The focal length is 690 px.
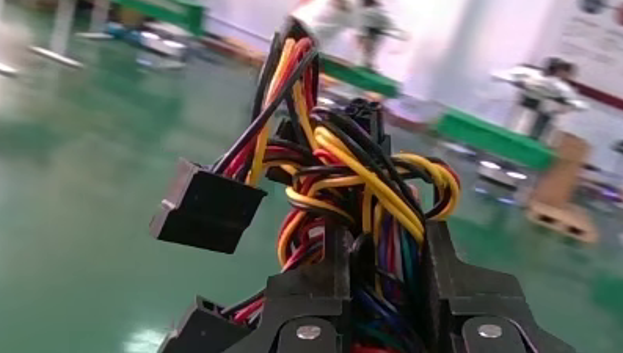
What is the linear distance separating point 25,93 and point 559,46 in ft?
18.392

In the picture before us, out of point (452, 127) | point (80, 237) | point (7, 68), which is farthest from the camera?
point (452, 127)

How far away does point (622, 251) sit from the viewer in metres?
5.760

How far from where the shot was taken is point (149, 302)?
2673mm

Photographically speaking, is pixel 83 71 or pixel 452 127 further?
pixel 452 127

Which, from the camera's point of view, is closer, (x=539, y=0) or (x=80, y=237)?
(x=80, y=237)

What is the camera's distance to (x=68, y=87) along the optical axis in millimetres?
4837

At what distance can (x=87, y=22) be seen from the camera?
6.795 m

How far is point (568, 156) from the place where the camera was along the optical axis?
6361 millimetres

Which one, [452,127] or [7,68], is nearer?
[7,68]

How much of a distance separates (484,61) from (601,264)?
10.832ft

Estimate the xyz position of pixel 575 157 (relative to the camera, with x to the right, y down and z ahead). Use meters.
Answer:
(2.479, -0.174, 6.356)

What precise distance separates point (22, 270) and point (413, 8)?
6147 millimetres

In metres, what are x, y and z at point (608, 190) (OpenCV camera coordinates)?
(3.195, 0.153, 7.232)

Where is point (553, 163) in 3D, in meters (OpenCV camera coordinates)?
(2.283, -0.115, 6.392)

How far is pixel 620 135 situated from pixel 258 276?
578.8 cm

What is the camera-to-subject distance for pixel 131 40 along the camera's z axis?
6.892 m

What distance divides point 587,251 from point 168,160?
3.456 metres

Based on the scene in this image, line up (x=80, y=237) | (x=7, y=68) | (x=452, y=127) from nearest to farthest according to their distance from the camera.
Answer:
(x=80, y=237)
(x=7, y=68)
(x=452, y=127)

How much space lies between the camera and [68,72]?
5.157 m

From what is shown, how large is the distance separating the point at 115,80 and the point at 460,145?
3.266 m

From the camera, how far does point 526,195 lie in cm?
646.7

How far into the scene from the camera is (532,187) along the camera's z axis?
21.277 ft
